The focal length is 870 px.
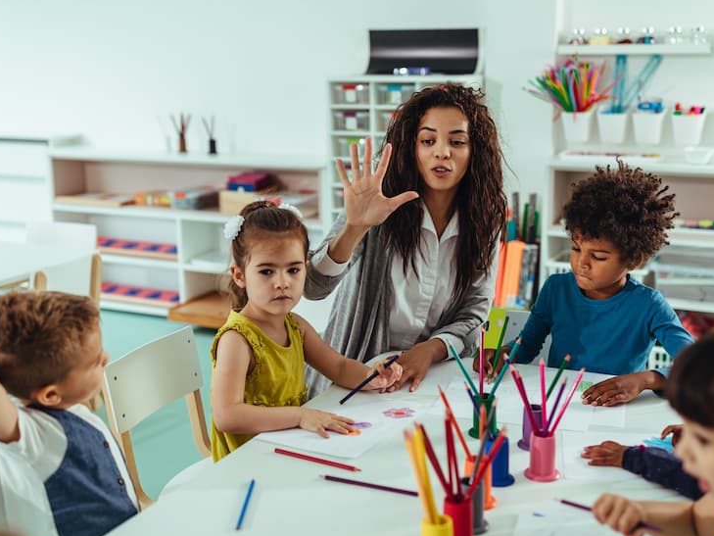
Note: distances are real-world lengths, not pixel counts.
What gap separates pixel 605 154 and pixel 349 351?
7.23 feet

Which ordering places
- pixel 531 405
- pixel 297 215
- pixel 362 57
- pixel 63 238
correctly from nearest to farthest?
1. pixel 531 405
2. pixel 297 215
3. pixel 63 238
4. pixel 362 57

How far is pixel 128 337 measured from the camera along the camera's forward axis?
4372mm

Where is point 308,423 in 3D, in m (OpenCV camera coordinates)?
(-0.09, 0.28, 1.56)

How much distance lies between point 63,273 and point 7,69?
8.92 feet

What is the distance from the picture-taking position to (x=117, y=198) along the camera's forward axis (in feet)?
16.2

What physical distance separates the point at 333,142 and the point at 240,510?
10.1 feet

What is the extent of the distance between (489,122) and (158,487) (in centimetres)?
155

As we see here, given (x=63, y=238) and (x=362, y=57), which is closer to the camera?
(x=63, y=238)

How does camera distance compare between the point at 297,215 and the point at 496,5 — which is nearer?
the point at 297,215

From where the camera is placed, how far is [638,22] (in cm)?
380

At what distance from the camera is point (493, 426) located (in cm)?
141

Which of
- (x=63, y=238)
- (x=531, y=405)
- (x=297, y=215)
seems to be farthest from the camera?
(x=63, y=238)

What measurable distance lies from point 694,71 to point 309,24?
1.88 metres

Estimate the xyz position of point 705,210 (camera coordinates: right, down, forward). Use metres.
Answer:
(1.54, -0.25, 3.81)

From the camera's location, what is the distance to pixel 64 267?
3.07 m

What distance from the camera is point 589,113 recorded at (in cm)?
374

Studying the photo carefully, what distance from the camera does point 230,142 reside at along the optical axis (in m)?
4.78

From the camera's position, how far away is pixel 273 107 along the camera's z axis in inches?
182

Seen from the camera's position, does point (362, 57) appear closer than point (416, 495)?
No

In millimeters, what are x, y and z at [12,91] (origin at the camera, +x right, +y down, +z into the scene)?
(-2085, -1066, 5285)

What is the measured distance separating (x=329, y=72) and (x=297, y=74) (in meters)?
0.18

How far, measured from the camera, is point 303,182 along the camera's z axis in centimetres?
462
